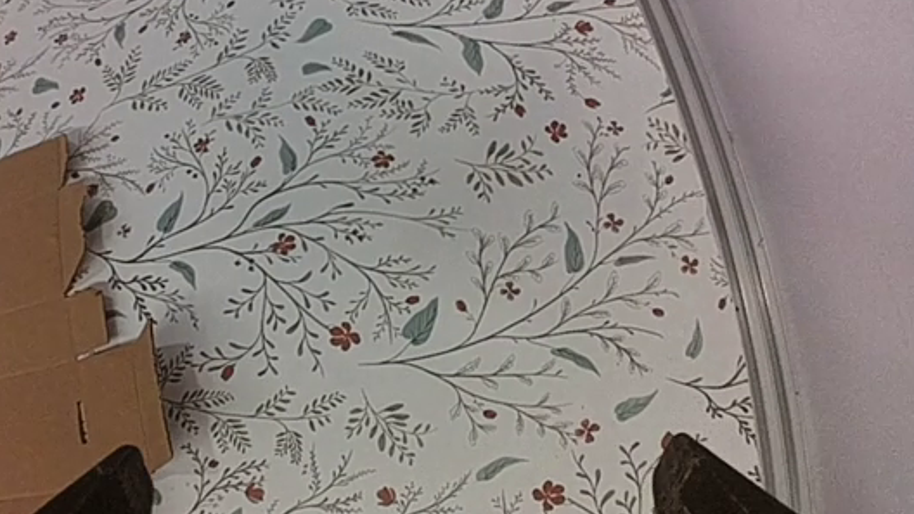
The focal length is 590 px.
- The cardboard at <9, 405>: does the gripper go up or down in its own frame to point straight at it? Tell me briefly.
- It's down.
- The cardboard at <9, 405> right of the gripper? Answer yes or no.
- no
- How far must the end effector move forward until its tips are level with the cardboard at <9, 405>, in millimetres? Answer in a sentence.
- Projected onto the approach axis, the distance from the fingertips to the cardboard at <9, 405> comes to 183 mm.
